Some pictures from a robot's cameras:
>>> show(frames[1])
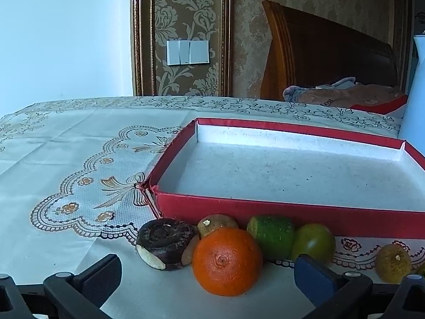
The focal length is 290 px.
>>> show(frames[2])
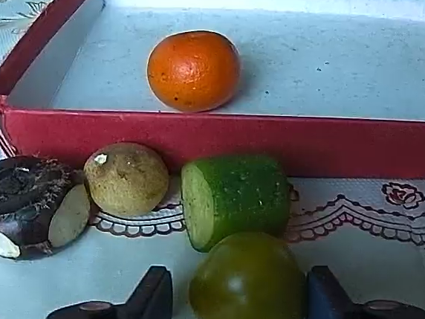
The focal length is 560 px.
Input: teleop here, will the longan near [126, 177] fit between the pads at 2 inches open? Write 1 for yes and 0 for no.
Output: 1
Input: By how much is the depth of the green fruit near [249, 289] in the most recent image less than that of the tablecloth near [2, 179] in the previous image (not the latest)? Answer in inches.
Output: 6.3 inches.
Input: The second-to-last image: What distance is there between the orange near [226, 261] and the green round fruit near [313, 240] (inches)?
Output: Roughly 2.5 inches.
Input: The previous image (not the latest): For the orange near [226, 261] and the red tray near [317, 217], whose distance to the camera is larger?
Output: The red tray.
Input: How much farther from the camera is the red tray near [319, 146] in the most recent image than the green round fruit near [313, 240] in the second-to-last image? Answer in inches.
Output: 1.4 inches.
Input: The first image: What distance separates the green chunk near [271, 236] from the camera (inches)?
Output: Roughly 7.4 inches.
